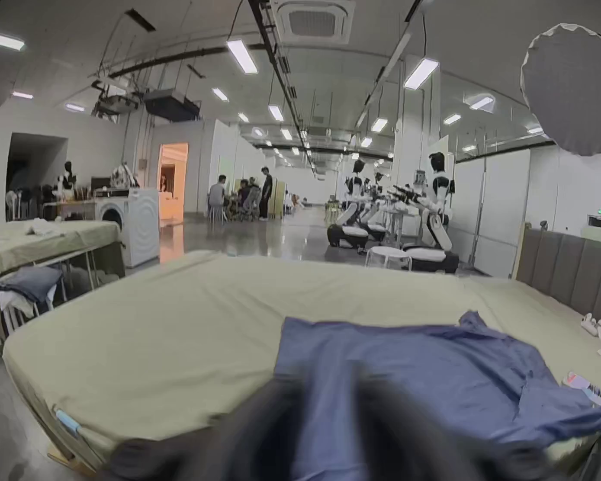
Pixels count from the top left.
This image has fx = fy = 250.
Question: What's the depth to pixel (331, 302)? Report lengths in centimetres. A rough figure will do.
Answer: The camera is 75 cm from pixel (331, 302).

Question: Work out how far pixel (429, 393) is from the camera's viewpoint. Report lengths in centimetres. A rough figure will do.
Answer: It's about 33 cm away.

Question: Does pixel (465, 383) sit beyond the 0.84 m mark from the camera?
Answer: no

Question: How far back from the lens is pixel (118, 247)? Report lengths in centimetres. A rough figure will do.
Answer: 161 cm.

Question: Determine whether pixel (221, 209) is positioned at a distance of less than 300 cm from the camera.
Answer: no

